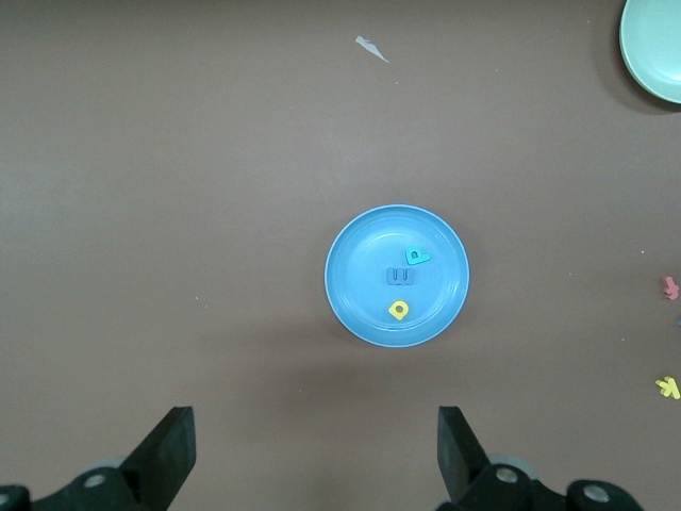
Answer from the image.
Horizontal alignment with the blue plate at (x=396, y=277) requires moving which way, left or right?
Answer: The blue plate at (x=396, y=277)? right.
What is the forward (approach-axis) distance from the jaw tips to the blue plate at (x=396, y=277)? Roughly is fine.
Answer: It's 0.42 m.
